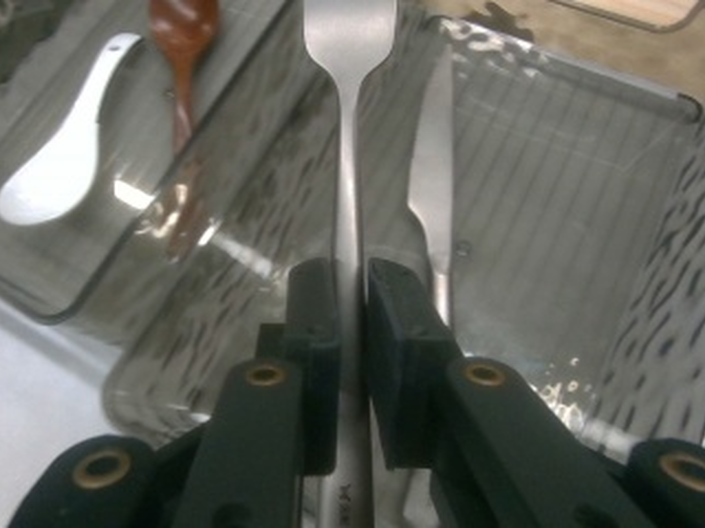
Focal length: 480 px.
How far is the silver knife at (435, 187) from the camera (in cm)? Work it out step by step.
Actual size: about 2.1 cm
Edges: (408, 187), (452, 187)
Size in the image = 452 - 408 = 44 px
Depth = focal length * actual size / size in the image = 480 * 2.1 / 44 = 22.9 cm
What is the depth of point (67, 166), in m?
0.24
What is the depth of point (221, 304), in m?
0.23
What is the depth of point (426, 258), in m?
0.23
